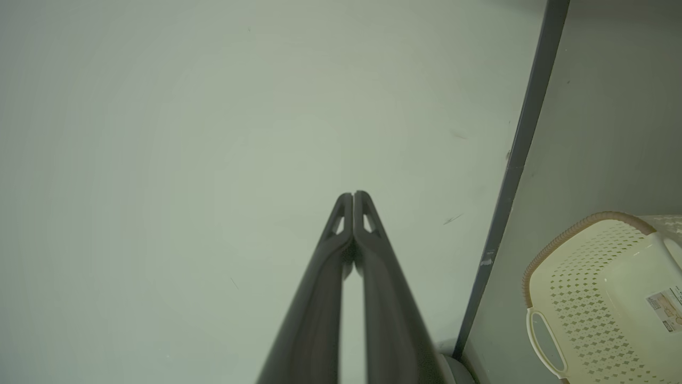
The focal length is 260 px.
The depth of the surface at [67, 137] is 45.5 cm.
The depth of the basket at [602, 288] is 44.2 cm.
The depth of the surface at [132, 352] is 84.7 cm.
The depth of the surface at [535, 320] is 44.5 cm.
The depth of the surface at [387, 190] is 63.3 cm.
